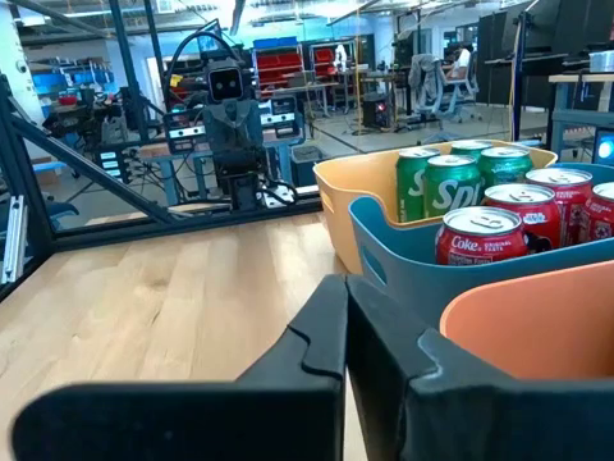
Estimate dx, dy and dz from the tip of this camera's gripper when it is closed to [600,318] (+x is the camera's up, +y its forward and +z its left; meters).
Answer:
(-0.032, 0.127, -0.158)

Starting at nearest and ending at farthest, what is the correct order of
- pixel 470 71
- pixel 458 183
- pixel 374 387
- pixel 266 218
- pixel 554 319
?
pixel 374 387 → pixel 554 319 → pixel 458 183 → pixel 266 218 → pixel 470 71

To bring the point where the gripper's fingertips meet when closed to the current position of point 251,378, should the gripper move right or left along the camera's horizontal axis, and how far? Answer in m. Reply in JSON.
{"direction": "left", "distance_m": 0.018}

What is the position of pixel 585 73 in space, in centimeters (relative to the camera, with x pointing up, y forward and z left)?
(117.5, 307.6, -208.6)

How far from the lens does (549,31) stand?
372.8 cm

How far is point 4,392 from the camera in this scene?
37.3 cm

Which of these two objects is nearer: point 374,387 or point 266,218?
point 374,387

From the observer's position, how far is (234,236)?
2.300ft

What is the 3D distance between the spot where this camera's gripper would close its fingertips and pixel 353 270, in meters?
0.39

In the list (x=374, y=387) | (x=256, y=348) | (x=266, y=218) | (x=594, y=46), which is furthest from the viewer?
(x=594, y=46)

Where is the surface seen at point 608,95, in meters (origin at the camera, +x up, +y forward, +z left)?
(1.048, 3.185, -2.339)

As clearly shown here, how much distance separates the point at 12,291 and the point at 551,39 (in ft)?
14.78

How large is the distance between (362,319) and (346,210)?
374 millimetres

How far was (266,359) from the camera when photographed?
6.5 centimetres

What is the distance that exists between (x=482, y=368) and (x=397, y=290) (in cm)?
22.4

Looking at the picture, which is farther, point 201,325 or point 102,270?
point 102,270

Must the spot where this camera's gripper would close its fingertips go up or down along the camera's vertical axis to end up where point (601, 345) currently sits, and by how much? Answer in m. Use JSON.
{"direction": "down", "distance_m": 0.049}

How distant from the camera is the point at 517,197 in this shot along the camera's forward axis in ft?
1.10

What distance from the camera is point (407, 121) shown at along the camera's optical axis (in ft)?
17.18

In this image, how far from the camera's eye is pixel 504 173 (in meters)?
0.47

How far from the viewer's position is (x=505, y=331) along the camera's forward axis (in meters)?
0.23

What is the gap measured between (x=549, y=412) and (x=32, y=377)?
470 millimetres

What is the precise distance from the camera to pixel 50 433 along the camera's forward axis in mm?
35

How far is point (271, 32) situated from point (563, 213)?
5.49m

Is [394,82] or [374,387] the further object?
[394,82]

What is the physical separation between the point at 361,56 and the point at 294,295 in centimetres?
528.2

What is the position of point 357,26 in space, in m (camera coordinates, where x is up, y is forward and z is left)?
(2.531, 5.109, -0.627)
